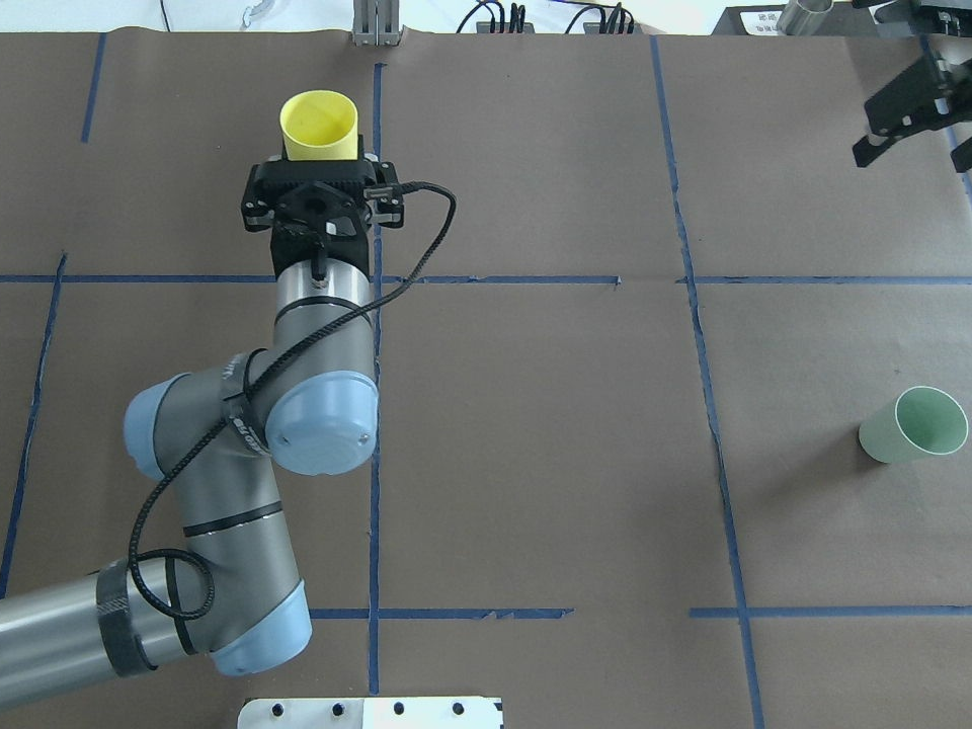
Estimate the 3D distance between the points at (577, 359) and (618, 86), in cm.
43.2
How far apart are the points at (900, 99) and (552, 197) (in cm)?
45.9
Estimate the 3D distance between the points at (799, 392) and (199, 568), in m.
0.724
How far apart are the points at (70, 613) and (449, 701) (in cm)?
39.6
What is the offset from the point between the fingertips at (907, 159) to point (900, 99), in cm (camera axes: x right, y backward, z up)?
-6.2, 7.9, 2.0
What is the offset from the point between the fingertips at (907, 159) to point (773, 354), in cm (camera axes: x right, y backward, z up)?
3.6, -27.6, -15.8
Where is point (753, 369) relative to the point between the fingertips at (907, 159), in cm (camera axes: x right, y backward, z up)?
1.0, -27.1, -17.6
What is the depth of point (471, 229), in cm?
92.5
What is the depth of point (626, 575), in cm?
77.1
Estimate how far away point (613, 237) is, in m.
0.924
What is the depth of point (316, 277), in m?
0.521
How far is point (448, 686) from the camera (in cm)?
73.2
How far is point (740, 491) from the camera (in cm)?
80.4
